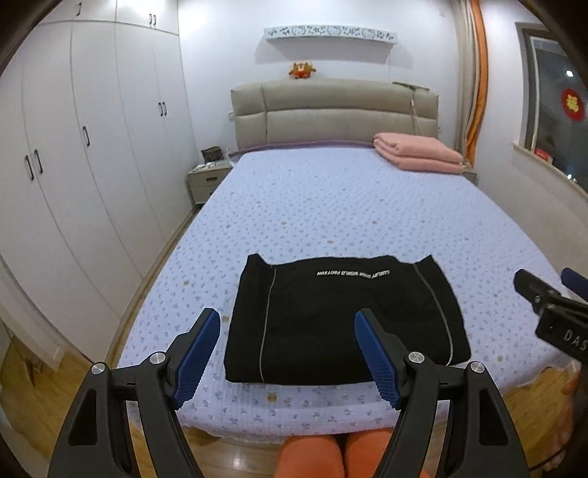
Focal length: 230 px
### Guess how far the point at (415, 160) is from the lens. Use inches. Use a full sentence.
By my estimate, the point at (415, 160) is 49.5 in from the camera.

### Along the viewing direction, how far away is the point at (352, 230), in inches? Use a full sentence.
The depth of the point at (352, 230) is 31.0 in.

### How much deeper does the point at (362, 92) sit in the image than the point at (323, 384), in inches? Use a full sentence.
Along the viewing axis, the point at (362, 92) lies beyond the point at (323, 384) by 42.7 in.

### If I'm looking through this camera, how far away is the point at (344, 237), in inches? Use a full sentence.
The point at (344, 237) has a depth from the camera of 29.8 in.

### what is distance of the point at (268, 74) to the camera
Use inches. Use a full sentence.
By my estimate, the point at (268, 74) is 62.6 in from the camera.

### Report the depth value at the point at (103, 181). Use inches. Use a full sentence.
The point at (103, 181) appears at a camera distance of 36.6 in.

